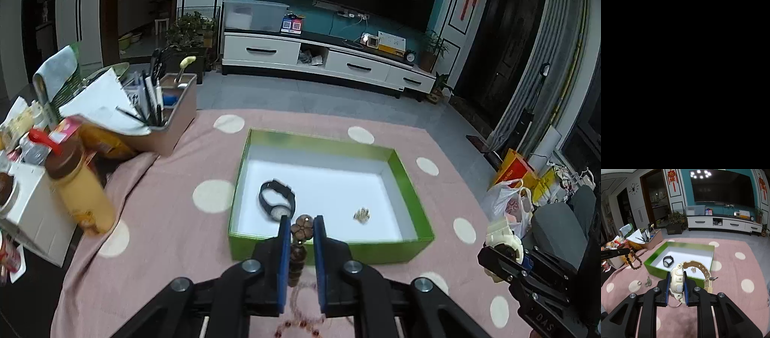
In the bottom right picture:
| farthest of the spot at (617, 298) and the cream plastic watch seen at (679, 280) | The spot at (617, 298). |
| the spot at (675, 199) range from camera | 70.4 inches. |
| camera depth of the spot at (718, 239) | 21.8 inches. |
| Euclidean distance the cream plastic watch seen at (679, 280) to the spot at (696, 303) | 1.7 inches. |
| depth reading for the spot at (742, 259) | 14.2 inches. |
| depth at the spot at (696, 303) | 2.6 inches. |
| the spot at (723, 208) camera distance | 64.2 inches. |
